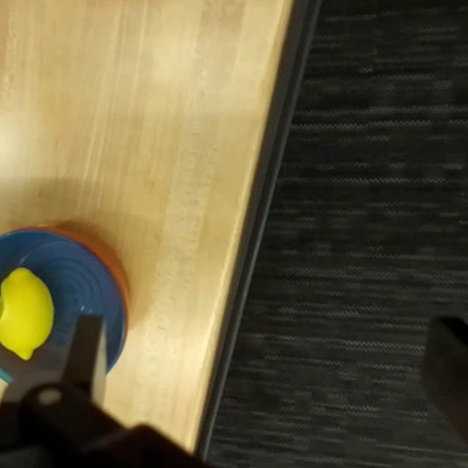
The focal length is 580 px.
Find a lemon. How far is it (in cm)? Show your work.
Pixel: (24, 313)
Opposite edges: (13, 352), (35, 276)
Size in pixels = √((35 - 13)² + (352 - 276)²) = 79 px
Real size ≈ 5.6 cm
Depth = focal length · real size / size in pixels = 580 · 5.6 / 79 = 41.1 cm
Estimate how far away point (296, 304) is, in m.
1.46
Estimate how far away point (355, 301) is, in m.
1.42
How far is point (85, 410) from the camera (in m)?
0.11
